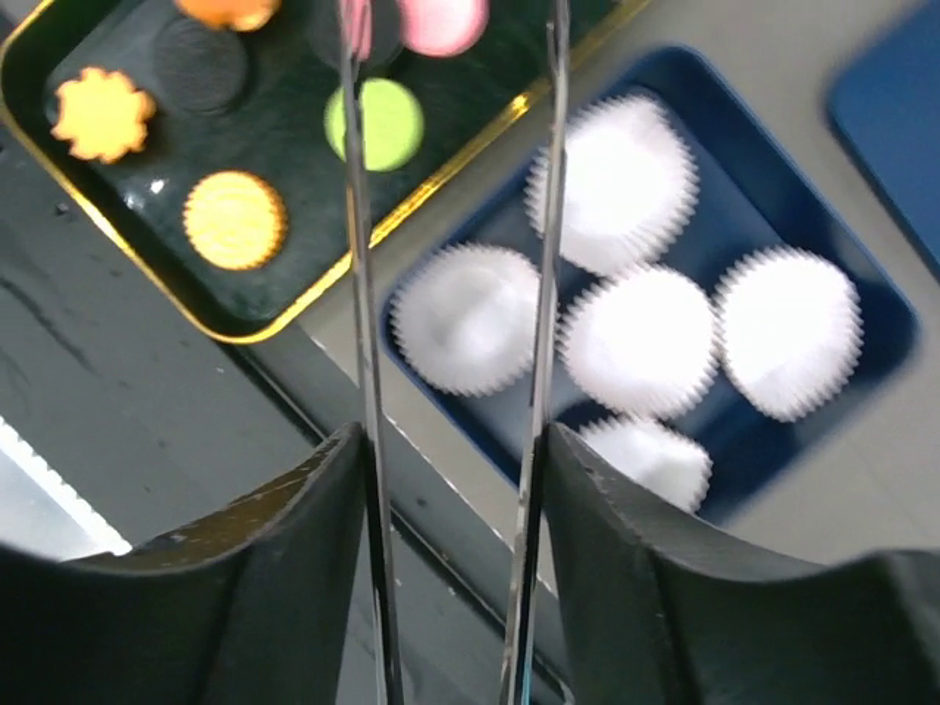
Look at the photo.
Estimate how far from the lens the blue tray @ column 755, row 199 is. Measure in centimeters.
29 centimeters.

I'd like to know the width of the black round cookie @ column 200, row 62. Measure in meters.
0.05 meters.

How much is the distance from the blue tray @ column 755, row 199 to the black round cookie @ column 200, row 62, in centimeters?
28 centimeters.

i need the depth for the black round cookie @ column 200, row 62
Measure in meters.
0.27 meters.

